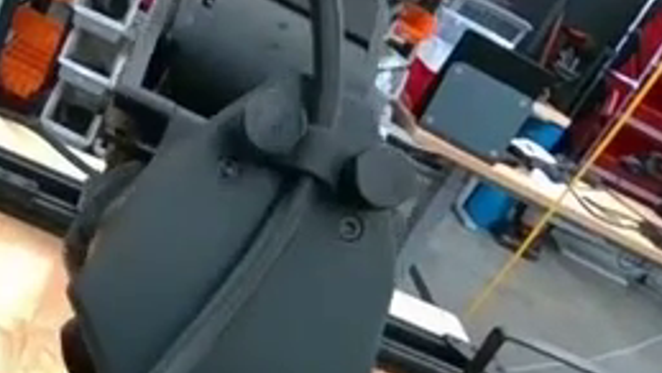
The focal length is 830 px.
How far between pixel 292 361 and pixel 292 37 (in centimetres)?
10.1

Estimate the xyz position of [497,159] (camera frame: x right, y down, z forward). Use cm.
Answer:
(41.7, -6.1, 229.0)

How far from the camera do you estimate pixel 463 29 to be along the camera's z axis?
2.24 m

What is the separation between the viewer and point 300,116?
171 millimetres

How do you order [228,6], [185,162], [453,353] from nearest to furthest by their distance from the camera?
[185,162] → [228,6] → [453,353]

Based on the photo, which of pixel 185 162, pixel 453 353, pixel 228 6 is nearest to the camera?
pixel 185 162

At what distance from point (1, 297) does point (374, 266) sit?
40.3cm

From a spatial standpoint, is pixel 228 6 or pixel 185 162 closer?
pixel 185 162

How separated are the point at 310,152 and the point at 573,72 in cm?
446.2

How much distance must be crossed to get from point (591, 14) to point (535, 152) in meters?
2.32

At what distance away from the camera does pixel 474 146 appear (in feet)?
7.43

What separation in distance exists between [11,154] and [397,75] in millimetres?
1685

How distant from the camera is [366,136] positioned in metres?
0.17

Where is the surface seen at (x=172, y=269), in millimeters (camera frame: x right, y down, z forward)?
(-31, 16, 157)

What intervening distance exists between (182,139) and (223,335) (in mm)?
40

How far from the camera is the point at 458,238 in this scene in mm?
3935

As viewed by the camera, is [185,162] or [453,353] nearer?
[185,162]

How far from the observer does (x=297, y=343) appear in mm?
164

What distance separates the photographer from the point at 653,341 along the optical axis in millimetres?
3853

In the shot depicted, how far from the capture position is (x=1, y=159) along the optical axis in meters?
0.65

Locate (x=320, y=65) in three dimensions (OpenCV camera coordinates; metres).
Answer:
(-0.003, -0.024, 0.176)

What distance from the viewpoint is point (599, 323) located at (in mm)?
3868
